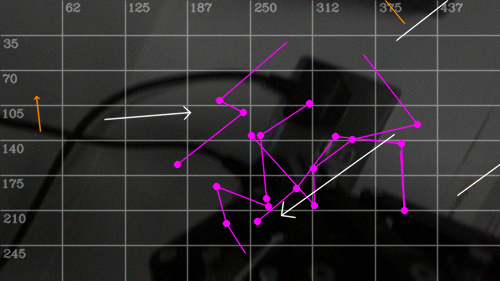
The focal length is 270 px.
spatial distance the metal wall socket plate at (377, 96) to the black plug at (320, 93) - 2 in
